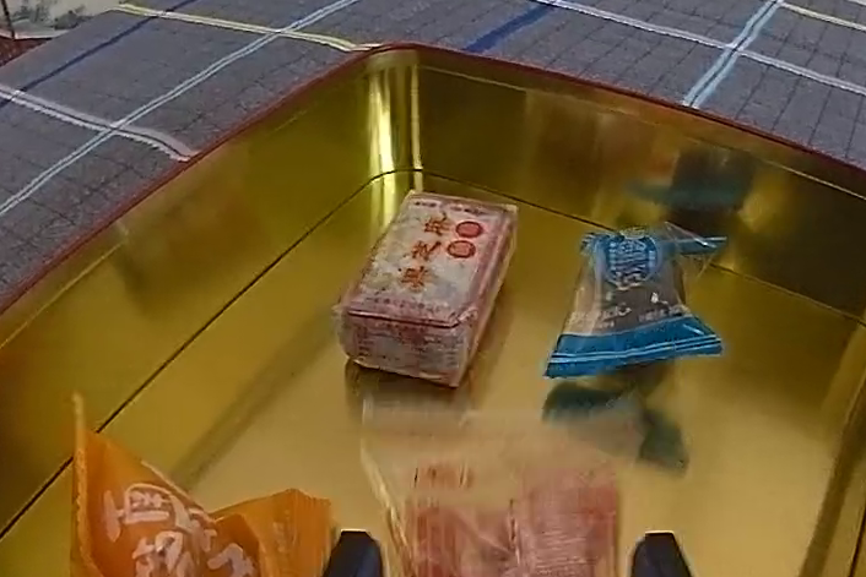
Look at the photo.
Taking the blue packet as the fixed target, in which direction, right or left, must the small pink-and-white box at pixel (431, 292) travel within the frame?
Right.
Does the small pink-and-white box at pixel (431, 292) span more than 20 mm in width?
Yes.
